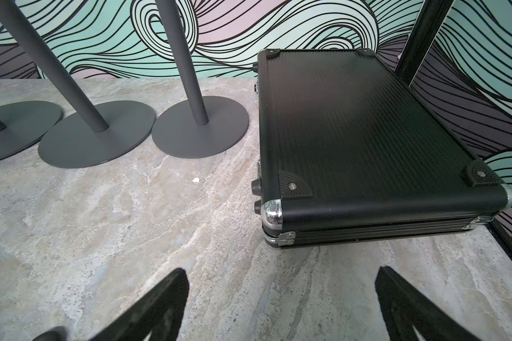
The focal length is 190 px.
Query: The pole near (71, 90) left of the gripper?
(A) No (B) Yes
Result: (B)
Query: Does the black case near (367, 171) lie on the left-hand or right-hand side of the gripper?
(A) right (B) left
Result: (A)
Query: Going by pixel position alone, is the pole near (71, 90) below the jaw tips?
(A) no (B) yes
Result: (A)
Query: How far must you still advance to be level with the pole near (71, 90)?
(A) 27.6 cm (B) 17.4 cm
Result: (B)
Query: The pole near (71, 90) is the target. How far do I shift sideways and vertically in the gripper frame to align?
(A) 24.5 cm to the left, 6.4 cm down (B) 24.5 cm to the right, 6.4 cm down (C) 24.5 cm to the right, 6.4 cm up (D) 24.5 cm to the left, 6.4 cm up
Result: (D)
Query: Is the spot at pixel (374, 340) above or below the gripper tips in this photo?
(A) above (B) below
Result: (B)
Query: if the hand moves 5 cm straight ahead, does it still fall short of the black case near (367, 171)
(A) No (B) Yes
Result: (B)
